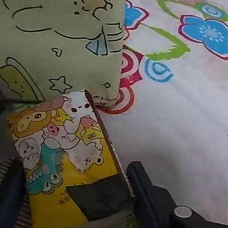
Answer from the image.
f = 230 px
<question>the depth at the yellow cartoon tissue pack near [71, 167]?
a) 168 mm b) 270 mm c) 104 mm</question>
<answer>c</answer>
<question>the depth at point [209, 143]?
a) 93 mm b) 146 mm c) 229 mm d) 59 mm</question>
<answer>b</answer>
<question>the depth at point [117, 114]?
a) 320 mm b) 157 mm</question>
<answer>b</answer>
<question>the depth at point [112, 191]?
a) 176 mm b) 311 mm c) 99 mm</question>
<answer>c</answer>
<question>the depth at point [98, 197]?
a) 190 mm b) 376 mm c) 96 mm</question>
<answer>c</answer>
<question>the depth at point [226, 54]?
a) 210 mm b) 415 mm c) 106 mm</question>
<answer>a</answer>
